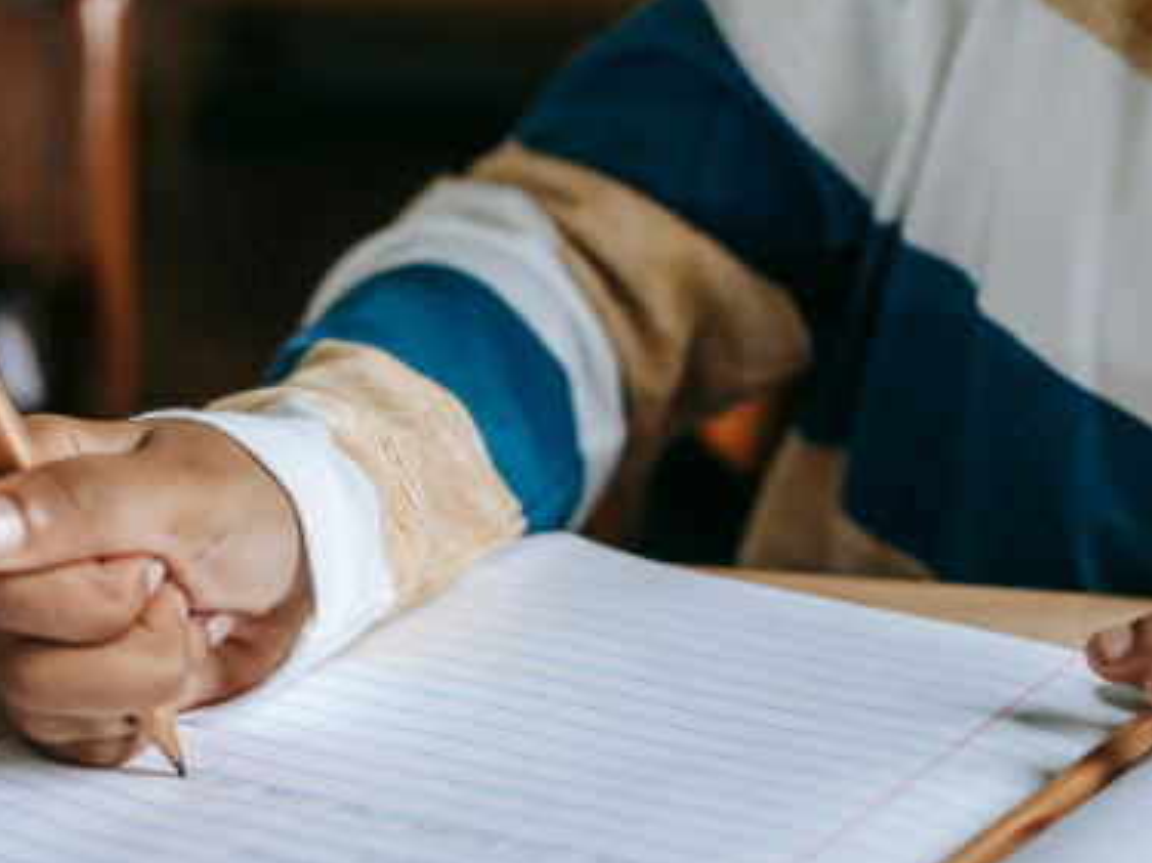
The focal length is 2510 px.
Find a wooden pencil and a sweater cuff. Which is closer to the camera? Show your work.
Wooden pencil: pixel (996, 843), depth ~ 48.2 cm
Sweater cuff: pixel (321, 523), depth ~ 56.2 cm
Depths: 48.2 < 56.2
Answer: wooden pencil
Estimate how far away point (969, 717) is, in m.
0.538
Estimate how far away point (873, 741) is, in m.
0.525
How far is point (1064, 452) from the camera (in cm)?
72.9
